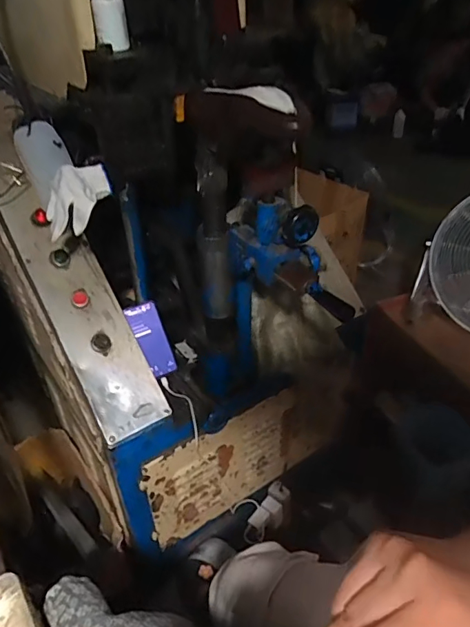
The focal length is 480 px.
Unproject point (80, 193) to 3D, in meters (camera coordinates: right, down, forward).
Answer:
(-0.234, -0.182, 0.726)

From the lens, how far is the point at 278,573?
59.5cm

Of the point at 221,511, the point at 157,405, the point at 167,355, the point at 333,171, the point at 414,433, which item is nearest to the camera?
the point at 157,405

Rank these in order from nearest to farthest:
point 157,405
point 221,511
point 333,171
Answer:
point 157,405, point 221,511, point 333,171

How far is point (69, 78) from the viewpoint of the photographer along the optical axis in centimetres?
81.4

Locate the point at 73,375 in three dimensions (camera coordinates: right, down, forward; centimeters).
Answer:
(-29.1, 11.1, 86.1)

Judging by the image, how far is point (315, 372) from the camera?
109.1 cm

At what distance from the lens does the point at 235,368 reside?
1034mm

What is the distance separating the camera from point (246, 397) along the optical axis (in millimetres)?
1013

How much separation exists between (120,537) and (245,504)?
337mm

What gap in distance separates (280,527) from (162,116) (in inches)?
39.65

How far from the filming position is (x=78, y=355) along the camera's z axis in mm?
862

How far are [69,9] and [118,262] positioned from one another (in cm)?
67.6

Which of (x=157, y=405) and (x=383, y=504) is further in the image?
(x=383, y=504)

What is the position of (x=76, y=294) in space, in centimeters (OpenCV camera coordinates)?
(-29.5, -3.5, 89.1)

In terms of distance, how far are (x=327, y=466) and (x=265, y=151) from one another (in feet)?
3.203

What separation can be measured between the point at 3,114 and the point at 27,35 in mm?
154

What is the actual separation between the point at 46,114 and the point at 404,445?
4.054 ft

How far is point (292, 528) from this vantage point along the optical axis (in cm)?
122.6

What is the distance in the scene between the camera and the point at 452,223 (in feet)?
5.236

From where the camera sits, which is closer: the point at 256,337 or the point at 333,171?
the point at 256,337

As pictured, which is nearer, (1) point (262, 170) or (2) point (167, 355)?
(1) point (262, 170)

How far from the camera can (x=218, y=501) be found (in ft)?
3.601
